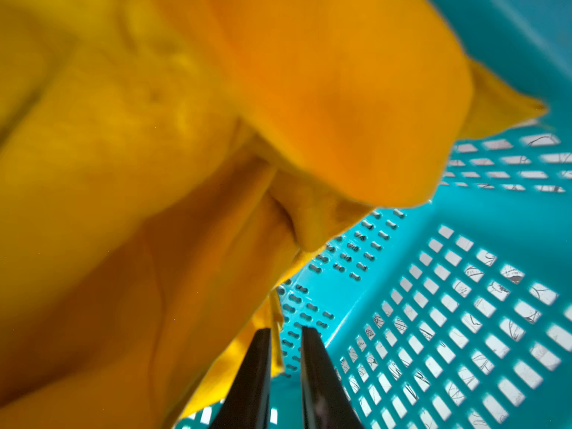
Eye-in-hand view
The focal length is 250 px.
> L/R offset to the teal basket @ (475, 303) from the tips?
Right 103 millimeters
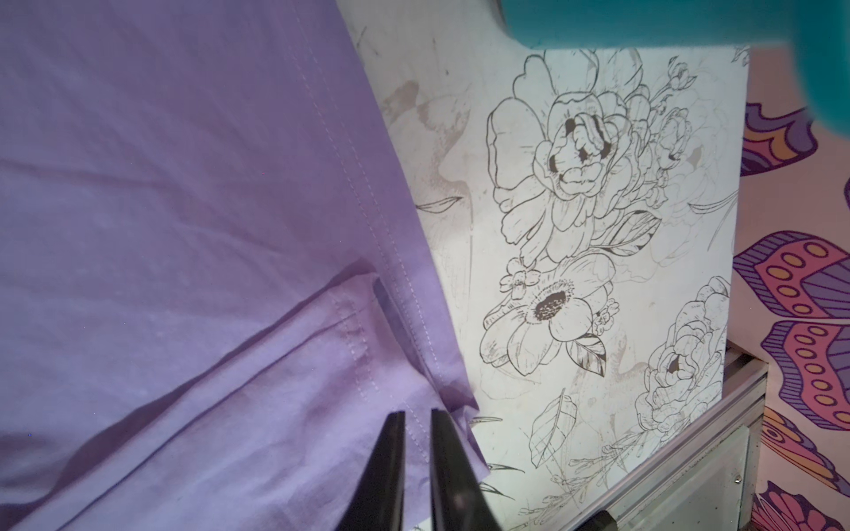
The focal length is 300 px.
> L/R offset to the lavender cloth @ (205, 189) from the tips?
Left 75 millimeters
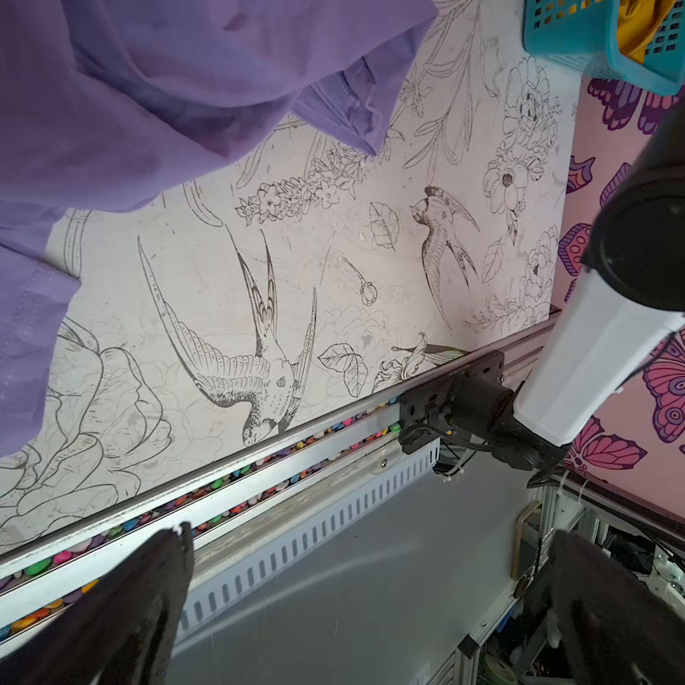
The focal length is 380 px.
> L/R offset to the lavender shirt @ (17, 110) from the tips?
Left 151 millimeters
